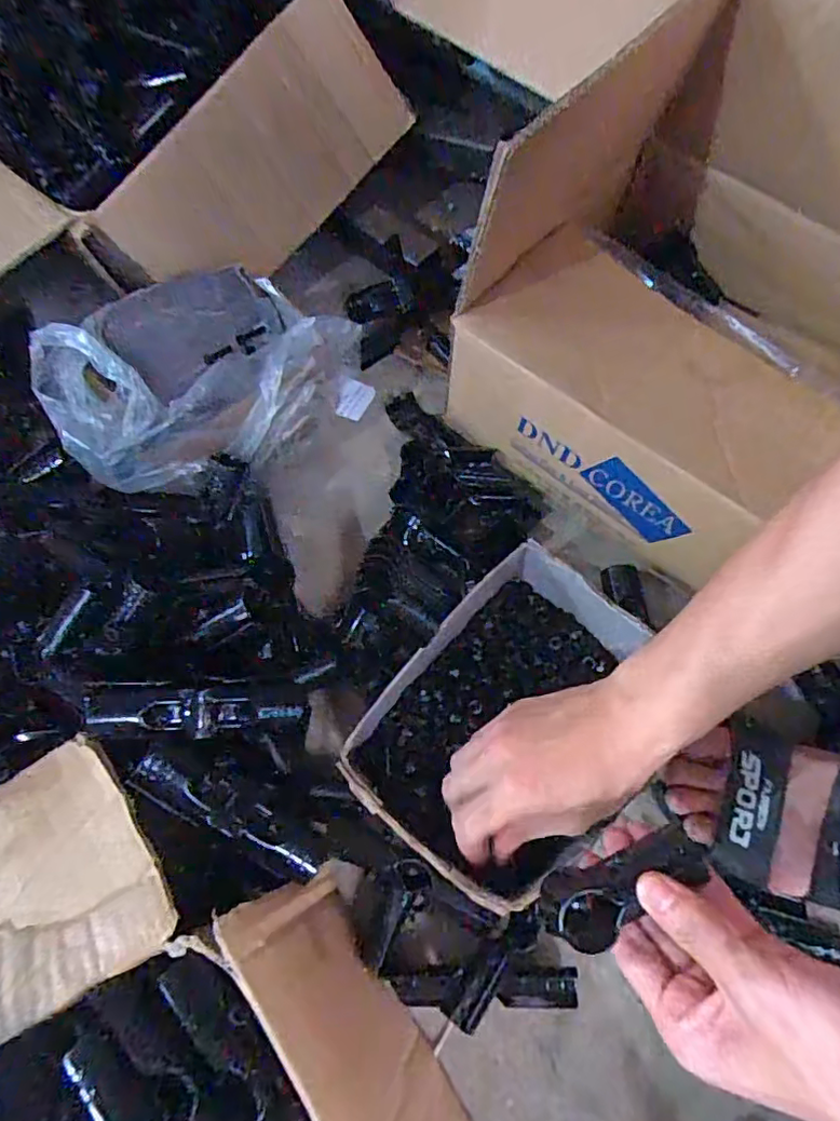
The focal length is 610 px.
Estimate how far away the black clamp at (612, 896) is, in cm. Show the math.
Opposite edges: (544, 925), (708, 854)
True span ≈ 9.2 cm
Apparent span = √((708 - 544)² + (925 - 854)²) = 179 px
Depth = focal length · true span / apparent span = 610 · 9.2 / 179 = 31.4 cm
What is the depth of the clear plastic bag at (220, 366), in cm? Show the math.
Opposite edges: (59, 441), (361, 328)
True span ≈ 28.5 cm
Apparent span = √((361 - 59)² + (441 - 328)²) = 322 px
Depth = focal length · true span / apparent span = 610 · 28.5 / 322 = 54.0 cm
